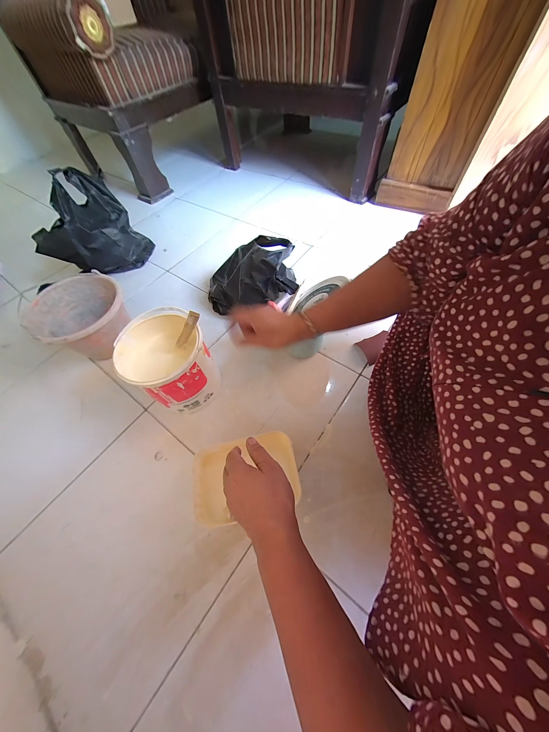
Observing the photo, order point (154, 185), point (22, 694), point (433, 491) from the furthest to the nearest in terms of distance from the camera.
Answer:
1. point (154, 185)
2. point (22, 694)
3. point (433, 491)

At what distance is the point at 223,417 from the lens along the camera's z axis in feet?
1.898

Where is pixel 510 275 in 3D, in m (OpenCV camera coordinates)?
(0.185, -0.071, 0.184)

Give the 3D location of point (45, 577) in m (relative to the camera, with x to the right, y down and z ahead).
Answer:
(-0.439, 0.406, 0.449)

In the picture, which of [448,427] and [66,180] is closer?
[448,427]

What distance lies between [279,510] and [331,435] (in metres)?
0.319

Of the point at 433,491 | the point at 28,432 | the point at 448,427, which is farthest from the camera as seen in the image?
the point at 28,432

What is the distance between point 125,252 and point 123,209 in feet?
0.489

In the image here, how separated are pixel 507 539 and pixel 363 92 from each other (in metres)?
1.160

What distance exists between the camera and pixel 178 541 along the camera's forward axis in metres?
0.461

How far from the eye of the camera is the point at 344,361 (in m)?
0.628

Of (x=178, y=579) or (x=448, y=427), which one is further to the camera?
(x=178, y=579)

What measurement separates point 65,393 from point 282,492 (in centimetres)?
70.7

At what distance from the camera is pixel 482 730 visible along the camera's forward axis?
5.12 inches

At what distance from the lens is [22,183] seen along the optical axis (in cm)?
127.9

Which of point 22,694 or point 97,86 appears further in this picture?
point 97,86

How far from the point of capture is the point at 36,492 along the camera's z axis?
0.539m

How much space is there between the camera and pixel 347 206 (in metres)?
0.975

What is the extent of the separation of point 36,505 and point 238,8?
1.413m

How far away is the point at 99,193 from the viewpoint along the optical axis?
75.0 cm

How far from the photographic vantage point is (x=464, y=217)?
0.768 ft

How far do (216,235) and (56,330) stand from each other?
25.32 inches

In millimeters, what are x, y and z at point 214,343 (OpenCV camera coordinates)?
(-180, -69, 703)
